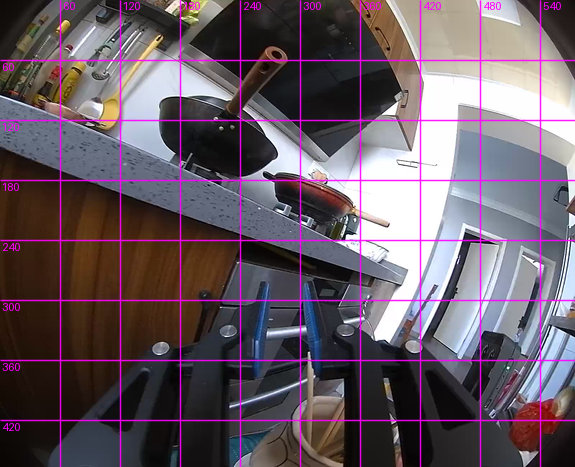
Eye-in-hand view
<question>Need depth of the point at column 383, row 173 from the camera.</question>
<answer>125.9 cm</answer>
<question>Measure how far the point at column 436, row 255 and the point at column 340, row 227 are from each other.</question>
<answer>292.0 cm</answer>
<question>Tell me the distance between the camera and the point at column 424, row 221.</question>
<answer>103.0 cm</answer>
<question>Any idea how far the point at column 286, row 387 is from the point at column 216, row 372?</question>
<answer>54.9 cm</answer>
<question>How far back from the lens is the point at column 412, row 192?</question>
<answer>110.9 cm</answer>
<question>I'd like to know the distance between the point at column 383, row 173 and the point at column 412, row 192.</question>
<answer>23.9 cm</answer>
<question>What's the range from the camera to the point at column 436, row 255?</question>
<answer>298.9 cm</answer>
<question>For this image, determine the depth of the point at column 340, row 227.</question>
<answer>109.6 cm</answer>
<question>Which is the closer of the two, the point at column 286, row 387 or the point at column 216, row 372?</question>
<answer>the point at column 216, row 372</answer>
